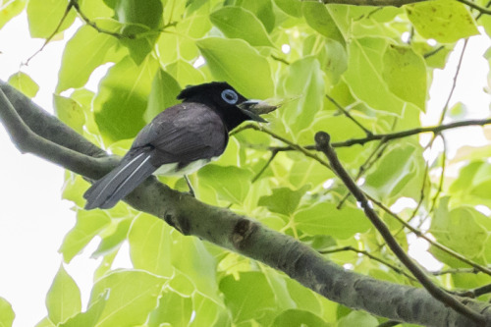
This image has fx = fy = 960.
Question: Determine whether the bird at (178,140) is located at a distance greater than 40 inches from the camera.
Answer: nope

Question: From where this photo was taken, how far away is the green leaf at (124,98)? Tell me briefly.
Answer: The z-distance from the camera to the green leaf at (124,98) is 63.0 centimeters.

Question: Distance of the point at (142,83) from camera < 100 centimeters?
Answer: yep

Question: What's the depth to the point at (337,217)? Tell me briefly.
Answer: The point at (337,217) is at a depth of 62.0 centimeters.

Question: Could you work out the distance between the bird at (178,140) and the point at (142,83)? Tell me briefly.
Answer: As the crow flies, the bird at (178,140) to the point at (142,83) is 7.0 centimeters.

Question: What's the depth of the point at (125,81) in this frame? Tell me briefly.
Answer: From the viewpoint of this photo, the point at (125,81) is 62.6 centimeters away.

